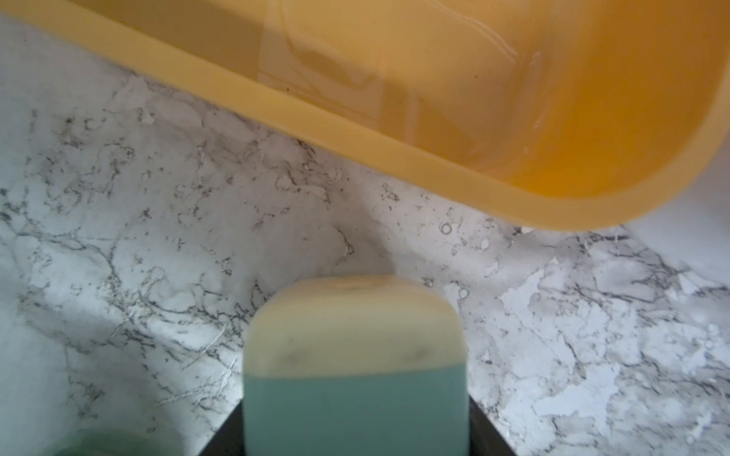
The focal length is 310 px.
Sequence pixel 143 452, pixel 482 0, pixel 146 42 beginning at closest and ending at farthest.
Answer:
pixel 146 42, pixel 143 452, pixel 482 0

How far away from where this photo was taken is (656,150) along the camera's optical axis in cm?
9.1

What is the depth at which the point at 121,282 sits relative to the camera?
13.3 cm

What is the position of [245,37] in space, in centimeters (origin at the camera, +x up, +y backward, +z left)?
(8.1, -13.8, 5.4)

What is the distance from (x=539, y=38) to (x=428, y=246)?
0.358 ft

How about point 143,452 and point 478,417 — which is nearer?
point 478,417

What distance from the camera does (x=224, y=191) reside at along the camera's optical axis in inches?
5.46

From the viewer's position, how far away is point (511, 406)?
0.498 ft

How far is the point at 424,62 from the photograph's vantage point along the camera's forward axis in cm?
14.7

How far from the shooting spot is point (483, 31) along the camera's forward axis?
150mm

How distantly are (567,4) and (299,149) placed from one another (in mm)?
147

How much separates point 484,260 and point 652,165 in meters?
0.074

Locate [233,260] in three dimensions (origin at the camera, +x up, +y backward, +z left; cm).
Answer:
(-1.4, -13.9, 6.1)

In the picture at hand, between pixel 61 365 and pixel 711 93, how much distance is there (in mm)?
251

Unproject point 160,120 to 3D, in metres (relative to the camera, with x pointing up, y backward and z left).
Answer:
(0.046, -0.136, 0.093)

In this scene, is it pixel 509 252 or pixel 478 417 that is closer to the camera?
pixel 478 417

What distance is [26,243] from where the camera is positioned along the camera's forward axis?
0.425ft

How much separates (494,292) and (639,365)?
0.276 feet

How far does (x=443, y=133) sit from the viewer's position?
0.484 ft

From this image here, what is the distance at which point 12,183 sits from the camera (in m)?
0.129

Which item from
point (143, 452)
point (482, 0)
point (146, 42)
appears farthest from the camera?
point (482, 0)

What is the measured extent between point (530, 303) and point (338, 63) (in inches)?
5.60
